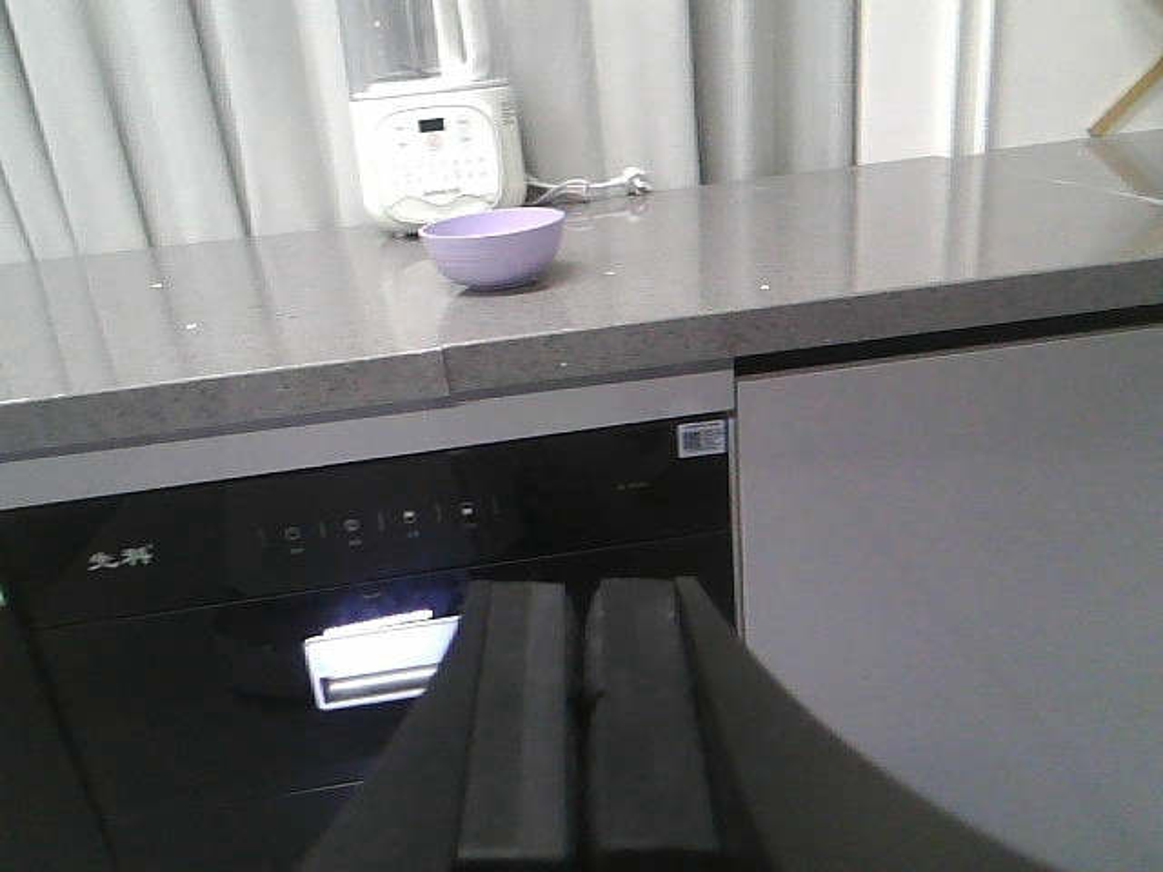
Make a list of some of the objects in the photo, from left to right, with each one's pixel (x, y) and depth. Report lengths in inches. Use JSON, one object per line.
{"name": "white curtain", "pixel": [126, 124], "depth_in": 48.2}
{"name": "black built-in appliance", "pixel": [169, 629], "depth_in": 29.8}
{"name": "white blender", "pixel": [433, 113], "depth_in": 41.3}
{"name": "purple bowl", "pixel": [500, 247], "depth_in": 30.5}
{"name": "white power cord", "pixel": [633, 180], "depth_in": 49.5}

